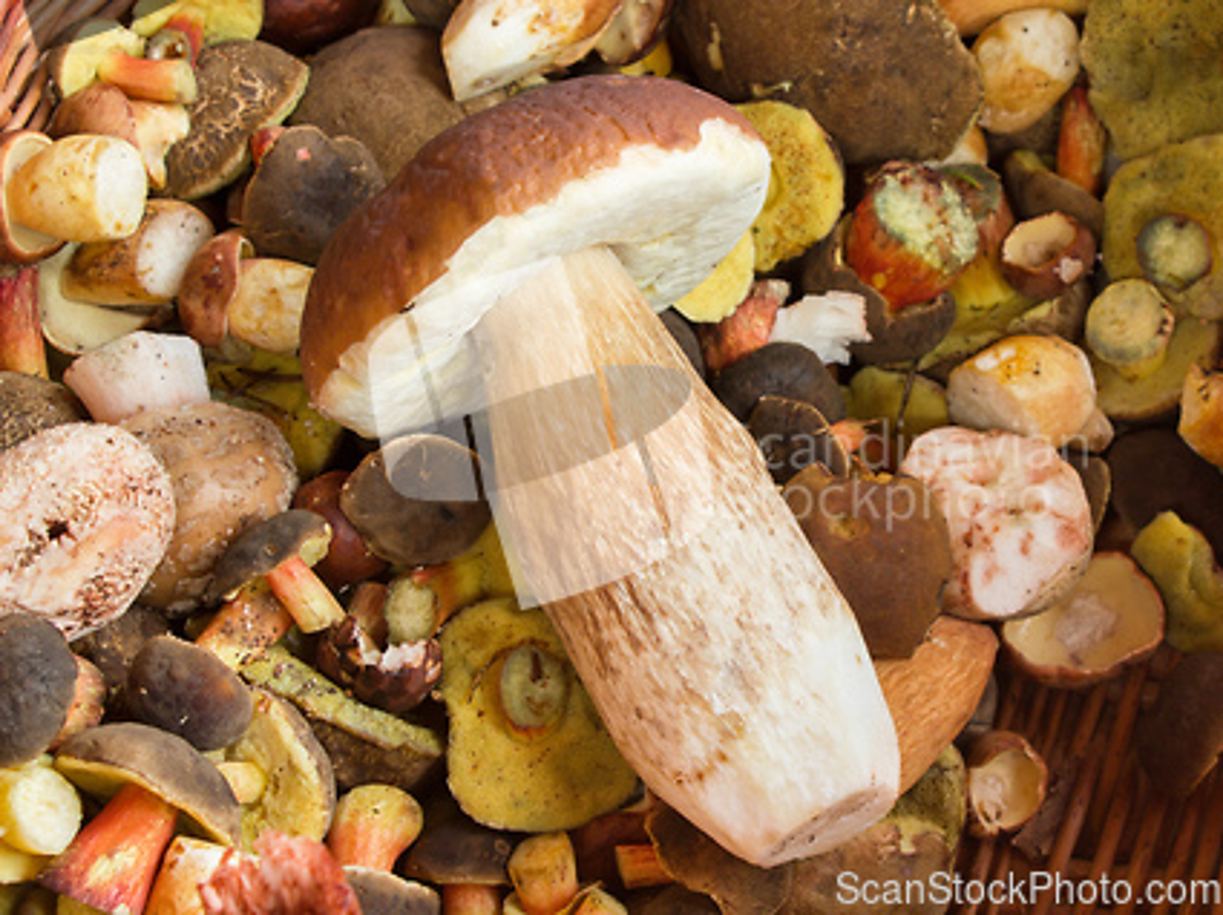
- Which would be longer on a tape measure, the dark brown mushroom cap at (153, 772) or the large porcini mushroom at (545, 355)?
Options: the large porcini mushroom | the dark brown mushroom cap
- the large porcini mushroom
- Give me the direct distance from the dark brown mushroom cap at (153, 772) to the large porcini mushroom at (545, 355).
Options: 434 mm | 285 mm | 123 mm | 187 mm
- 123 mm
